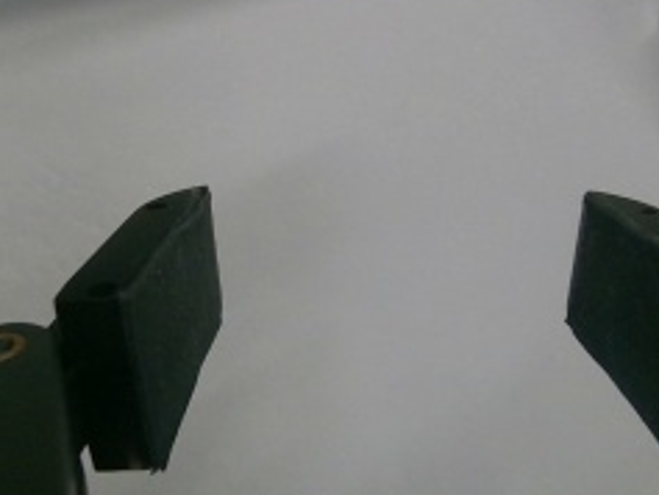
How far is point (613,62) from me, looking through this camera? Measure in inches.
Approximately 11.6 in
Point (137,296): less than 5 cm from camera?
No
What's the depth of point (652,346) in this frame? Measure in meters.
Approximately 0.086 m
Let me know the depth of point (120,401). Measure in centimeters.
Approximately 7.9 cm
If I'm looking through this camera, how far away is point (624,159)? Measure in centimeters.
Approximately 26.8 cm
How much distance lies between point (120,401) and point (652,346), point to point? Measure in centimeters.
Approximately 7.5 cm
